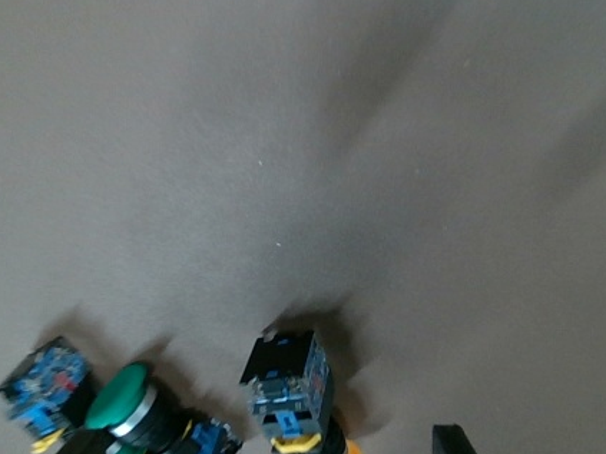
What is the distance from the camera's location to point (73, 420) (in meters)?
0.27

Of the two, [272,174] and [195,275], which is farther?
[195,275]

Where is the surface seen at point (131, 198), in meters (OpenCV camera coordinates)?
(-0.075, -0.013, 0.244)

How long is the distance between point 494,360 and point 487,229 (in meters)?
0.06

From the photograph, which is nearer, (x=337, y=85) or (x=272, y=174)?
(x=337, y=85)

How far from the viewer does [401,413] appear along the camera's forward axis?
267 millimetres

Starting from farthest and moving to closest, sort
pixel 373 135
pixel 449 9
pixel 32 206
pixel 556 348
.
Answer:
pixel 32 206, pixel 556 348, pixel 373 135, pixel 449 9

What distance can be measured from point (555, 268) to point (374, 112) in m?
0.10

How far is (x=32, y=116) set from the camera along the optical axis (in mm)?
236

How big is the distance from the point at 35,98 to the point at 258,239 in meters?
0.11

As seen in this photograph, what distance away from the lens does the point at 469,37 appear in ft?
0.61

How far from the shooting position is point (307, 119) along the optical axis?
212 millimetres

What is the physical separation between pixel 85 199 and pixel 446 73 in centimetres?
16.3

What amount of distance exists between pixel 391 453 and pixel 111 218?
0.592ft

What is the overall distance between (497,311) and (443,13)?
121 mm

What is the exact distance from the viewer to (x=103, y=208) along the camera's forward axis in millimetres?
249

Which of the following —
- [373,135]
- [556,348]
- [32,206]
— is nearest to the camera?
[373,135]

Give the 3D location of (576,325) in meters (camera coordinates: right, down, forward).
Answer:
(0.113, 0.041, 0.226)

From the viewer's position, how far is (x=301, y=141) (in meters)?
0.22

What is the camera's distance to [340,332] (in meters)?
0.25

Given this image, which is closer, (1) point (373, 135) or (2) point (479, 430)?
(1) point (373, 135)

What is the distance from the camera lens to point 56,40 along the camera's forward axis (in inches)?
8.60

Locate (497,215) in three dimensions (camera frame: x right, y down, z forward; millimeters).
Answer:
(75, -4, 213)
